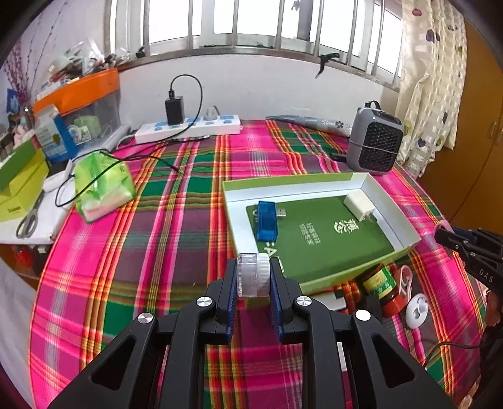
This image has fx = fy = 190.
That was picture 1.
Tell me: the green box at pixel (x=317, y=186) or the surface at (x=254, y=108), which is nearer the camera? The green box at pixel (x=317, y=186)
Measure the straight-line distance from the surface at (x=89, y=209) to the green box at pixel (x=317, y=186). ~33.1 centimetres
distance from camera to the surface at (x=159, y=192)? ~26.6 centimetres
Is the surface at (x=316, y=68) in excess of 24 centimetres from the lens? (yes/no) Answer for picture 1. Yes
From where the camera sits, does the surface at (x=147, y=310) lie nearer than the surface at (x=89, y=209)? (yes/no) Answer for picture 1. Yes
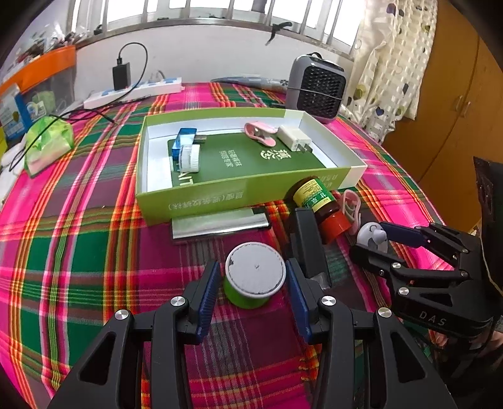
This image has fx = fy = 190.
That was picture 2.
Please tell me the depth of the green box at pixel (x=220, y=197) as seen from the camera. ~14.5 centimetres
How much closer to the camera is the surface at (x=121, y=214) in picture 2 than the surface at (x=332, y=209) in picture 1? 11.6 centimetres
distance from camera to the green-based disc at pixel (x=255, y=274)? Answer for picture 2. ~10.1 centimetres
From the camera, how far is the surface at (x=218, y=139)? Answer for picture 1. ~39.5 centimetres
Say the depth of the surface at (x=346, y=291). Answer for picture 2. ~13.3 centimetres
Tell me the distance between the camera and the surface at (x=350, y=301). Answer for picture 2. ~12.7 centimetres
